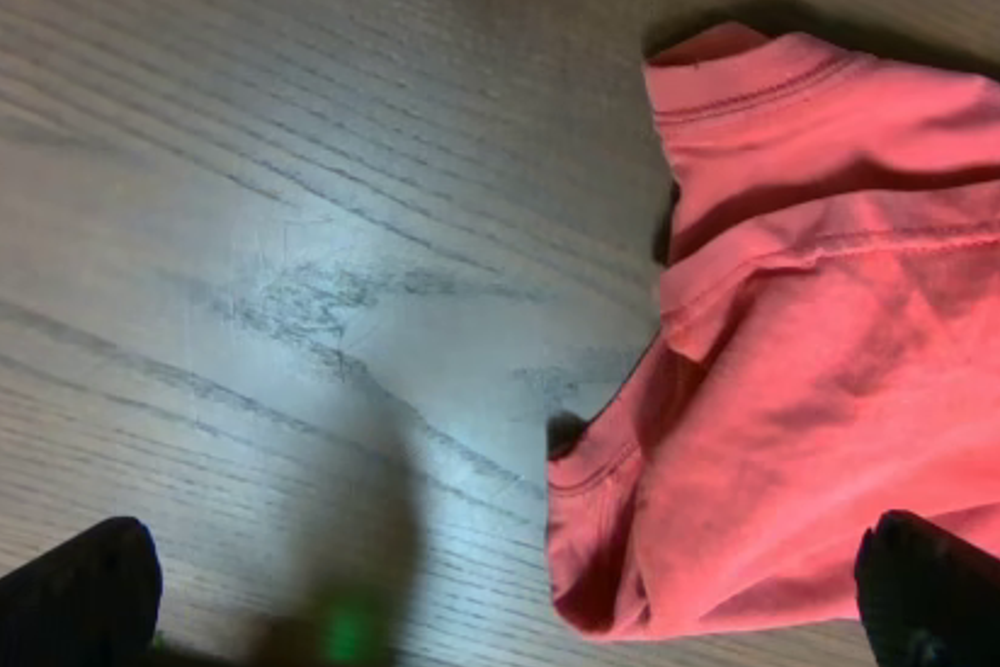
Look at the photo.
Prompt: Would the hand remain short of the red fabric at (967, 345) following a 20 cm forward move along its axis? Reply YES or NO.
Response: NO

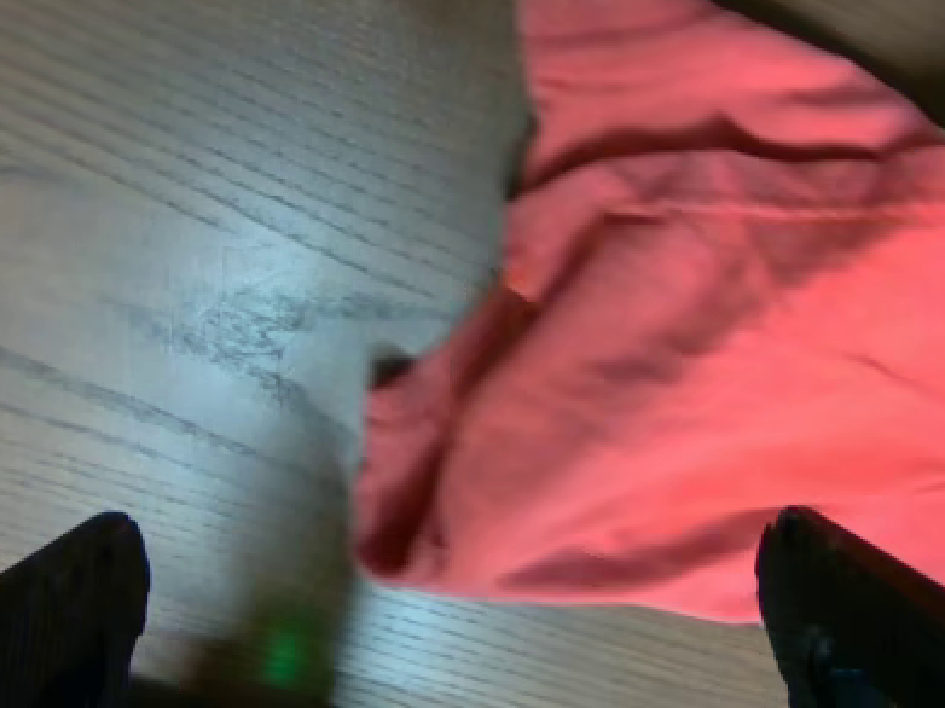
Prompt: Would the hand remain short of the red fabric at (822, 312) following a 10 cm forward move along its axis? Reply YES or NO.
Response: YES

